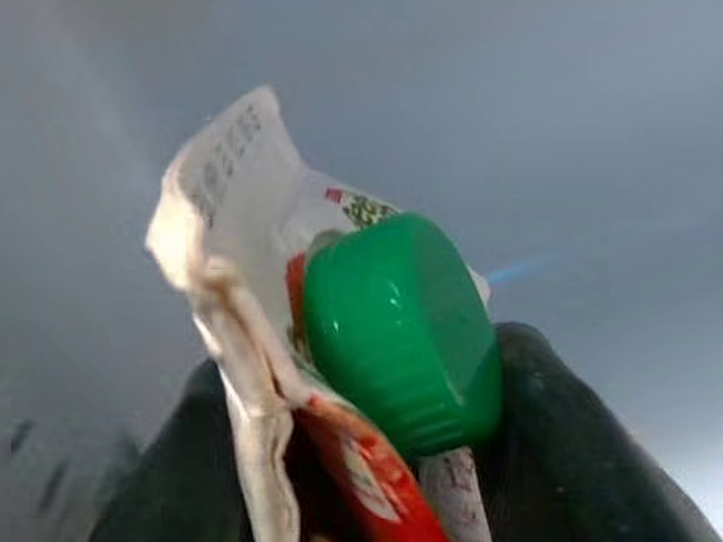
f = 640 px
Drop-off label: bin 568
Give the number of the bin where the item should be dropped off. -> Bin 568
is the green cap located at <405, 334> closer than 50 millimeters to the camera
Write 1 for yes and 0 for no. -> 0
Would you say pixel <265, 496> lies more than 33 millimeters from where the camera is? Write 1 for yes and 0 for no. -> 1
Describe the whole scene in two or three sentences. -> A crumpled white and red package with a green ridged cap is seen close up between dark gripper fingers. Faint printed characters show on the package's white flap. The background is a blurry, plain grey-blue surface.
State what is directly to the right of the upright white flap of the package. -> A green screw cap
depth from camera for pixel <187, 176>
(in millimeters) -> 64 millimeters
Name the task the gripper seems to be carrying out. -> Holding a capped food package
